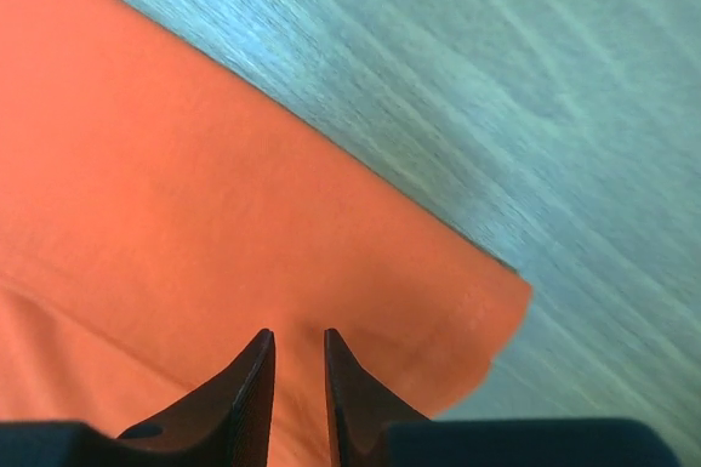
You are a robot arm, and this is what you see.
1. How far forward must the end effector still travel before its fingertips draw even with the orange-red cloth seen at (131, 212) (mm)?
43 mm
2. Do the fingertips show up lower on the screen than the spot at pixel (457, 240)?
Yes
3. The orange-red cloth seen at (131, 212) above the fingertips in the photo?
Yes
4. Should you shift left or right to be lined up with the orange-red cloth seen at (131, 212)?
Left
